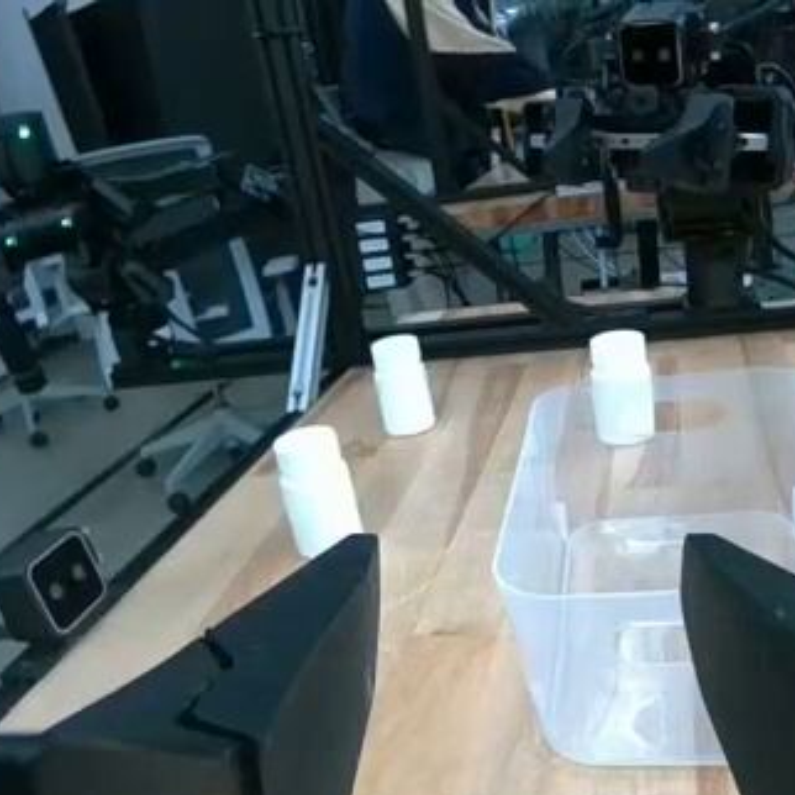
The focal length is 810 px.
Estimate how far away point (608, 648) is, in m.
0.262
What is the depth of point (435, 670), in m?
0.362
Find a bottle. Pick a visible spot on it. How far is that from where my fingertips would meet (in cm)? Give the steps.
Where the fingertips would meet: at (549, 580), depth ≈ 10.9 cm
Bottle: at (314, 472), depth ≈ 45.0 cm
Ahead = object depth - fingertip depth = 45.0 - 10.9 = 34.1 cm
Right of the fingertips ≈ -9.8 cm
Down from the fingertips ≈ -0.2 cm
Total distance = √(ahead² + right² + down²) = √(34.1² + (-9.8)² + (-0.2)²) = 35.5 cm
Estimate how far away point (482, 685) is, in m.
0.348
